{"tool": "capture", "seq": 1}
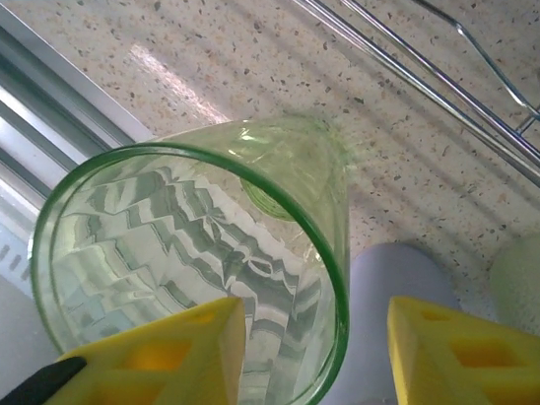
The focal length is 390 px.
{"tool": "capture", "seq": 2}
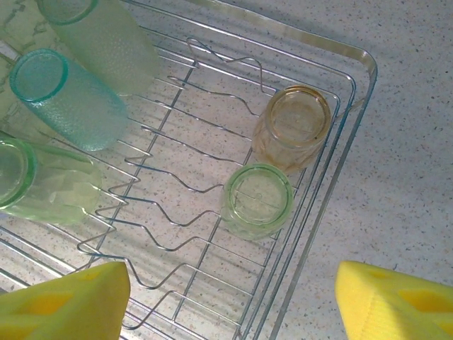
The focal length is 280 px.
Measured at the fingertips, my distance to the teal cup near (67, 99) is 231 millimeters.
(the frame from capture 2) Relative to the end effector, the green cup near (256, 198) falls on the right.
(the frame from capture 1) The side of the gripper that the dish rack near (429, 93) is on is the right.
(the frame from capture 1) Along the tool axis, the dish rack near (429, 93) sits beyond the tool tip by 133 millimeters.
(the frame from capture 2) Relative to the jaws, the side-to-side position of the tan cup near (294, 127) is 54 millimeters right.
